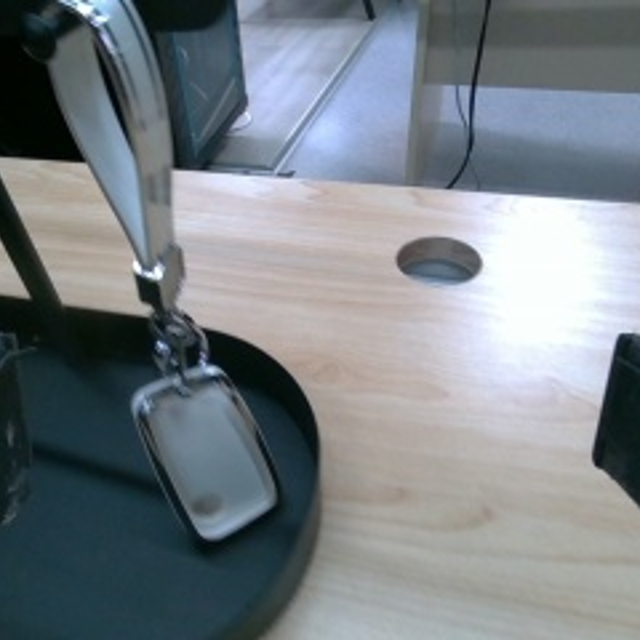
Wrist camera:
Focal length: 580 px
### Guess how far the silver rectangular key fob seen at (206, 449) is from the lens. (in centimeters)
~20.9 centimeters.

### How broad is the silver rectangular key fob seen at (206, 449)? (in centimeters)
~3.8 centimeters.

